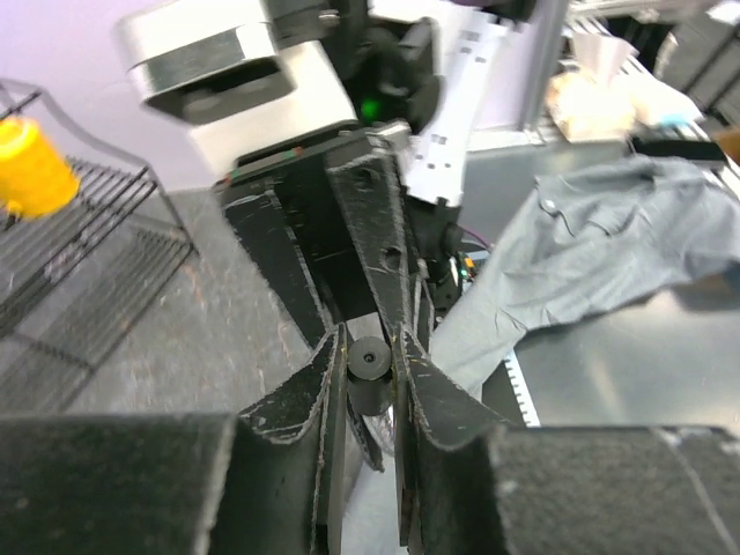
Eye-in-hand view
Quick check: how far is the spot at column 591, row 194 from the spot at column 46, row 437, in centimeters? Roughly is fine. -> 72
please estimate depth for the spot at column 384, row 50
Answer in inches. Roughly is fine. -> 10
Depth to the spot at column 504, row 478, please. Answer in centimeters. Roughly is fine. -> 3
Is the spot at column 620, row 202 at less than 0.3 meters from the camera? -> no
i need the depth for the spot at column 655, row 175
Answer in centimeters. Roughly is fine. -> 64
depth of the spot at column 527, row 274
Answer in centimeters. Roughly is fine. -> 59
